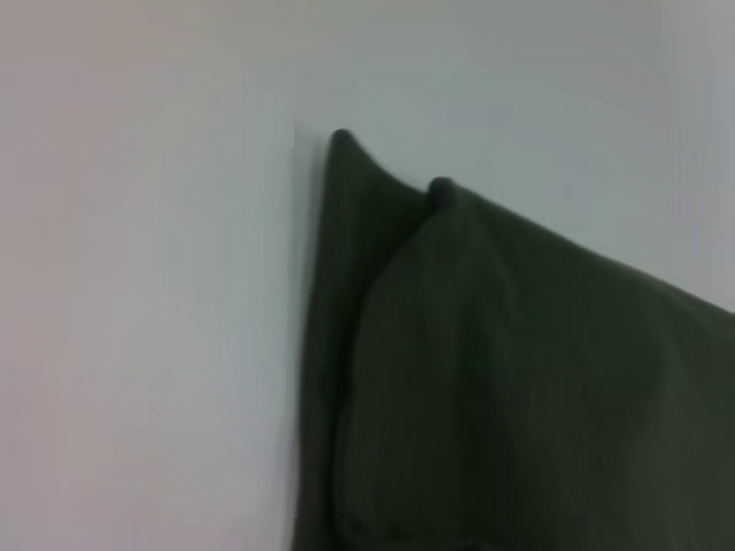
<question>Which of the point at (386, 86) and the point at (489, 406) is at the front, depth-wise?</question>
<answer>the point at (489, 406)</answer>
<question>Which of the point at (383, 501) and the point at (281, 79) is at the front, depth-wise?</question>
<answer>the point at (383, 501)</answer>
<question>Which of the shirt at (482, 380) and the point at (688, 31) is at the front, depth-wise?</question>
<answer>the shirt at (482, 380)</answer>
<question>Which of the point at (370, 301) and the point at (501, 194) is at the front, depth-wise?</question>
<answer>the point at (370, 301)</answer>
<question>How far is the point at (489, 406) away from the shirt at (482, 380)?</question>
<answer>1.0 cm</answer>
